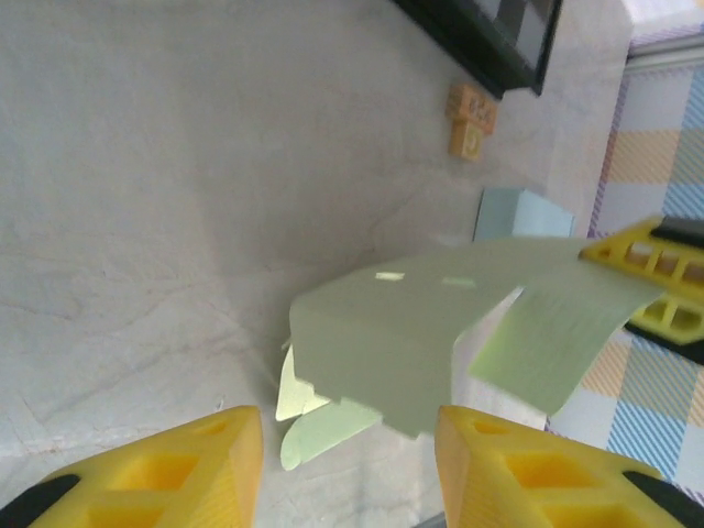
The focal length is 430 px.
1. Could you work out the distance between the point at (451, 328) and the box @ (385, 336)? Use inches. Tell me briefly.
~1.0 in
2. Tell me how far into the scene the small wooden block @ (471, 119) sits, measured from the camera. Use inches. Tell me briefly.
About 15.1 in from the camera.
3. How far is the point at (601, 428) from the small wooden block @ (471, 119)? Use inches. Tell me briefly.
23.0 in or so.
